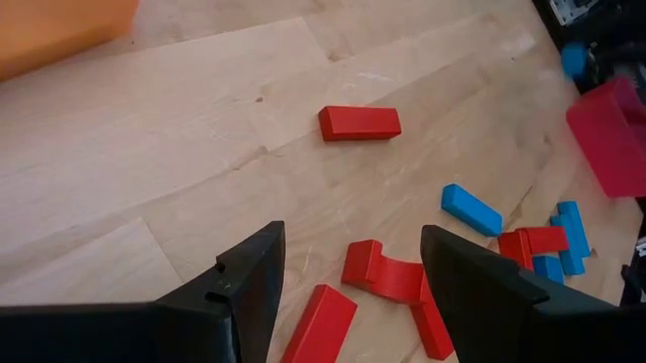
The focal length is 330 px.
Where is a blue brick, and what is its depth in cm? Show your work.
Pixel: (568, 210)
Opposite edges: (565, 201), (584, 256)
Size in the image = sqrt((584 - 565)^2 + (256 - 201)^2) = 58 px
True size ≈ 7.4 cm
Depth = focal length * true size / size in the image = 330 * 7.4 / 58 = 42.1 cm
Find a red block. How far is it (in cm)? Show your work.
Pixel: (348, 122)
Opposite edges: (360, 107), (360, 139)
Size in the image = 139 - 107 = 32 px
True size ≈ 2.7 cm
Depth = focal length * true size / size in the image = 330 * 2.7 / 32 = 27.8 cm
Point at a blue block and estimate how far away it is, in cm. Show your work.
Pixel: (460, 203)
Opposite edges: (465, 222), (479, 201)
Size in the image = sqrt((479 - 465)^2 + (222 - 201)^2) = 25 px
True size ≈ 2.6 cm
Depth = focal length * true size / size in the image = 330 * 2.6 / 25 = 34.3 cm
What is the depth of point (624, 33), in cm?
55.7
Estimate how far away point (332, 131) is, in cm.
25.6
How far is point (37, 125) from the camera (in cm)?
17.2
